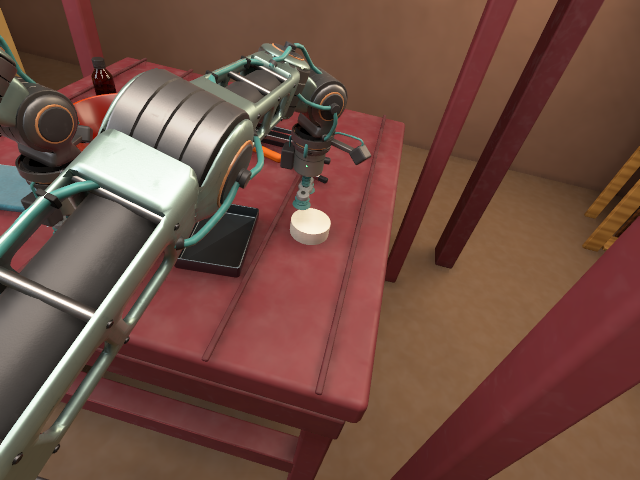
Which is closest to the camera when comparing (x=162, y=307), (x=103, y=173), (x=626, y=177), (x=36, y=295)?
(x=36, y=295)

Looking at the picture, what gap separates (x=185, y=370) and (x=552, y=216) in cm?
223.7

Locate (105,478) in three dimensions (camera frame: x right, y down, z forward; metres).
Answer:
(-0.550, 0.611, 0.957)

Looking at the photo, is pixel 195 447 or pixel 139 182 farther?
pixel 195 447

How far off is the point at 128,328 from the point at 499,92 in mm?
2446

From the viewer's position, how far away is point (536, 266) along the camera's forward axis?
1.802 meters

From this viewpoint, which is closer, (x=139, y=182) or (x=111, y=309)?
(x=111, y=309)

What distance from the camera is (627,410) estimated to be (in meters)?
1.310

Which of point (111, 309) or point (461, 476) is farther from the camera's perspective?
point (461, 476)

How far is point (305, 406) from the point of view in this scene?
1.727 feet

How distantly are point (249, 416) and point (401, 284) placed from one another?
80.7 centimetres

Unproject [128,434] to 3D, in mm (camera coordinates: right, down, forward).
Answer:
(-531, 540, 1036)

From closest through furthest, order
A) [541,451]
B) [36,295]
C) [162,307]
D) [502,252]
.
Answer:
1. [36,295]
2. [162,307]
3. [541,451]
4. [502,252]

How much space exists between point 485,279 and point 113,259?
1.706 meters

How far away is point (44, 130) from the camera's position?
1.324ft

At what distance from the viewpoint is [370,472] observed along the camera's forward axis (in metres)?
1.053

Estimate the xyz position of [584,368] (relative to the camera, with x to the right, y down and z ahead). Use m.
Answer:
(0.200, 0.097, 0.283)

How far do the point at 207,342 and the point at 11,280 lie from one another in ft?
1.144

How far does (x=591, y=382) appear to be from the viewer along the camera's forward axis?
0.957 feet

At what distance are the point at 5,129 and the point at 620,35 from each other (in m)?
2.552

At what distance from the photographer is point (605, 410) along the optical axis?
4.258 feet

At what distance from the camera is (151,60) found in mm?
2541

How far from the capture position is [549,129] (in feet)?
7.401
